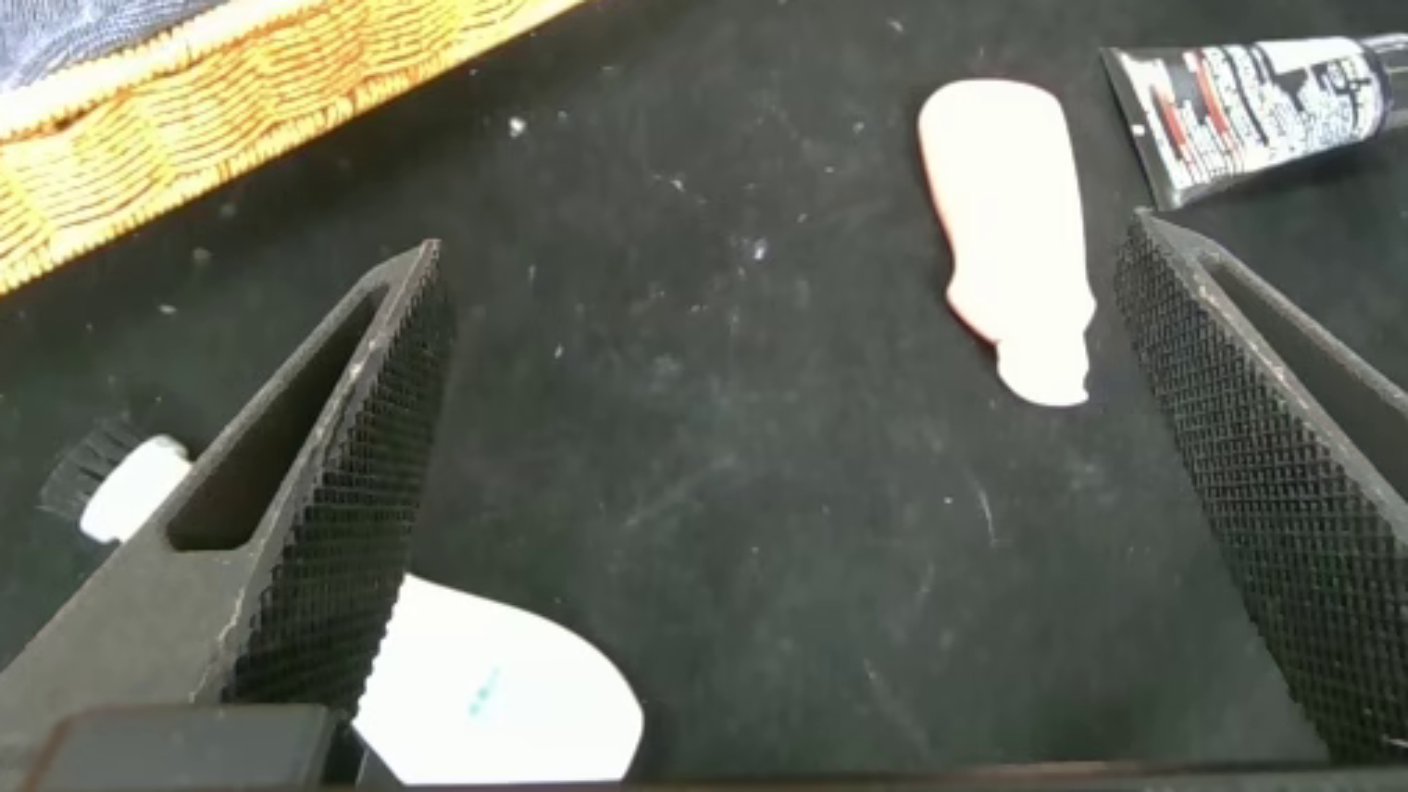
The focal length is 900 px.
To move the view from the white curvy bottle at x=998, y=157 over to the dark printed tube, should the camera pan left or right?
Right
If someone pokes the right side of the white curvy bottle at x=998, y=157 from the camera's perspective, does it slide farther or closer with respect to the dark printed tube?
Farther
